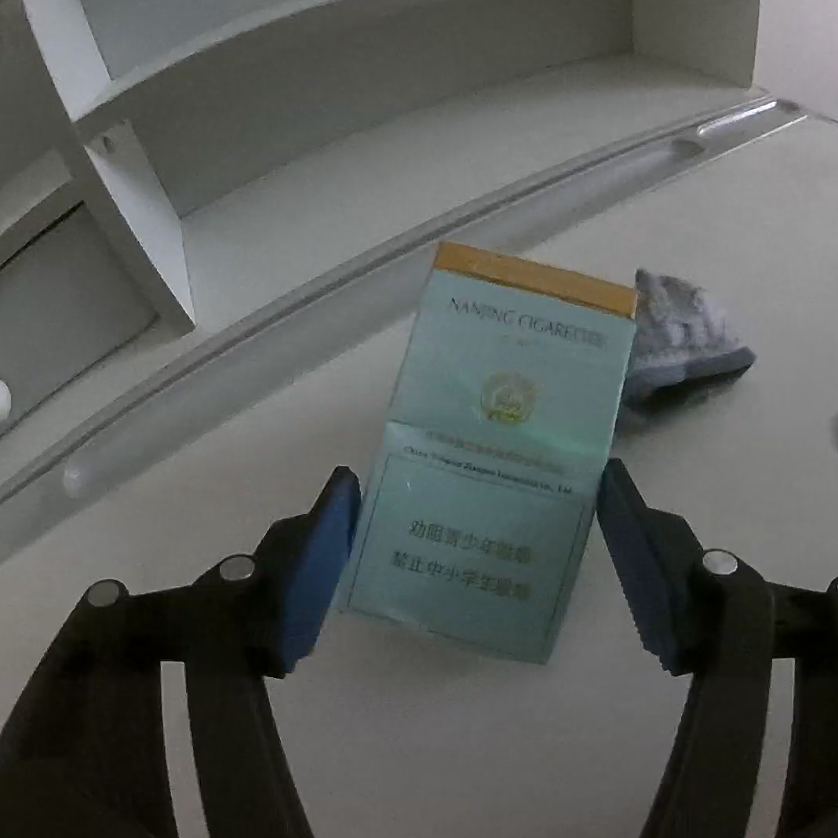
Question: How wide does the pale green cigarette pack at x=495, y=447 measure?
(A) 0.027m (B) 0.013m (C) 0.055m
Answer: C

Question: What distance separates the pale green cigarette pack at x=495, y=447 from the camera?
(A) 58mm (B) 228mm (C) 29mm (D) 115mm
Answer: D

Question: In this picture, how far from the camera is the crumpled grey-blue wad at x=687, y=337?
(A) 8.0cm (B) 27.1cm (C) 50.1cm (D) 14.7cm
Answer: D

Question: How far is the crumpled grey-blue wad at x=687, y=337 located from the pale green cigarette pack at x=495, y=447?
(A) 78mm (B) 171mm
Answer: A

